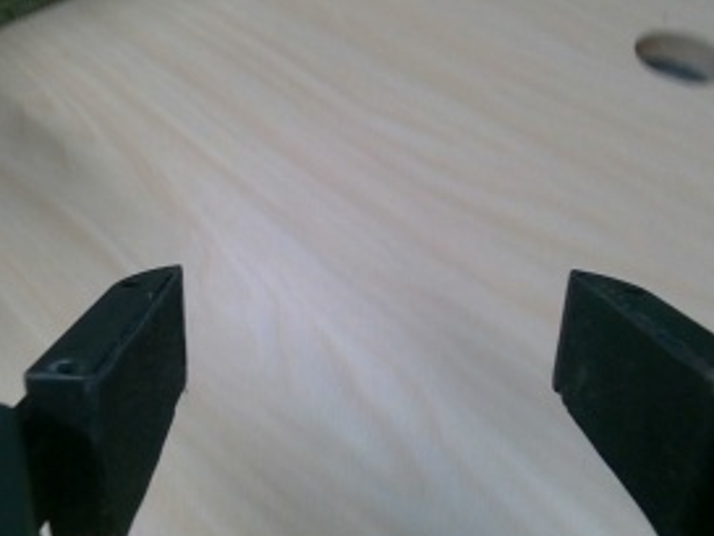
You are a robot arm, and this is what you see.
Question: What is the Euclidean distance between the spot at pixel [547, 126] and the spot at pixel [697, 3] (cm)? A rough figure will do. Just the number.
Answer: 16

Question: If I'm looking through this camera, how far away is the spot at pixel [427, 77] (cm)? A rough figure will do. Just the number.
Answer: 29

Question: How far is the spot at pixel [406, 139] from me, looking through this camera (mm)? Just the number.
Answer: 266

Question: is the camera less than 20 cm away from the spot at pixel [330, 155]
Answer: no

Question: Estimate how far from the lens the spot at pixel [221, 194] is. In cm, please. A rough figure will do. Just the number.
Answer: 24

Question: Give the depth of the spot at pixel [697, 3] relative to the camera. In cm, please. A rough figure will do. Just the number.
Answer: 35

